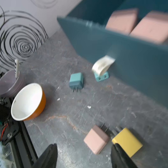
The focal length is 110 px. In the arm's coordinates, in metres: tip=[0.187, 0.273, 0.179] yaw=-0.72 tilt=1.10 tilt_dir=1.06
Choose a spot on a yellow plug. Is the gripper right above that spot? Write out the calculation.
Yellow plug: at (127, 142)
Where the gripper would land: (114, 159)
Offset right in the picture ~ 0.034 m
Offset up in the picture ~ 0.025 m
Picture right, in the arm's axes = (cos(yaw), sin(yaw)) = (cos(-0.72), sin(-0.72)) = (0.752, -0.659)
Picture up, in the arm's axes = (-sin(yaw), cos(yaw)) = (0.659, 0.752)
Move = offset right * picture right + offset up * picture up = 0.034 * (0.752, -0.659) + 0.025 * (0.659, 0.752) = (0.042, -0.004) m
Target = tip + move = (0.187, 0.273) + (0.042, -0.004) = (0.229, 0.269) m
Distance to move = sqrt(0.042**2 + (-0.004)**2) = 0.042 m
Lined up (within 0.02 m)? 0.042 >= 0.02, so no
